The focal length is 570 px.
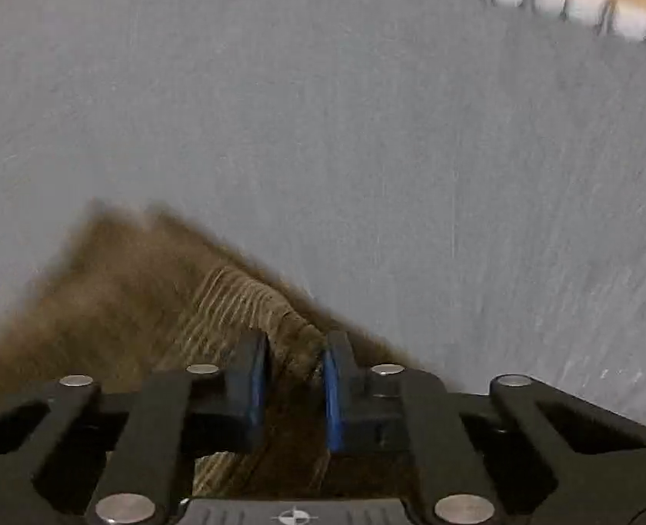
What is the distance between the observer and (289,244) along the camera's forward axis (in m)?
0.32

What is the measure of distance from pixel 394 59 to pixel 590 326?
0.24 m

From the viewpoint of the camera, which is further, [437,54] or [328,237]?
[437,54]

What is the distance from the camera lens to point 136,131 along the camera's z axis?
42.9 cm

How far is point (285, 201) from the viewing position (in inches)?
13.50

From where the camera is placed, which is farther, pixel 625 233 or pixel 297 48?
pixel 297 48

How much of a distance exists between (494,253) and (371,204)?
0.08m

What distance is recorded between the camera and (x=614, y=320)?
0.794 ft

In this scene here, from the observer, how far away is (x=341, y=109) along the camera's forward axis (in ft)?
1.24

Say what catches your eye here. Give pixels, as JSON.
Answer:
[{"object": "pants", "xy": [179, 300]}]

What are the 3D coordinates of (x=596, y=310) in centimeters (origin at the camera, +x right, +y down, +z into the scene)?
(12.7, 2.4, 24.8)

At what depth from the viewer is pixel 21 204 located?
42.0 centimetres

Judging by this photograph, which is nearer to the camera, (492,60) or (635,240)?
(635,240)

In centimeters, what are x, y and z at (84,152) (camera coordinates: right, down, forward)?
(-19.4, -8.7, 43.5)

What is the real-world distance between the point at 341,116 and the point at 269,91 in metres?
0.07

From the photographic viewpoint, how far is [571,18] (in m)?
0.38

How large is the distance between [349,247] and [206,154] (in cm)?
13.9

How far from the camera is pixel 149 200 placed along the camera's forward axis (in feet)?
1.23
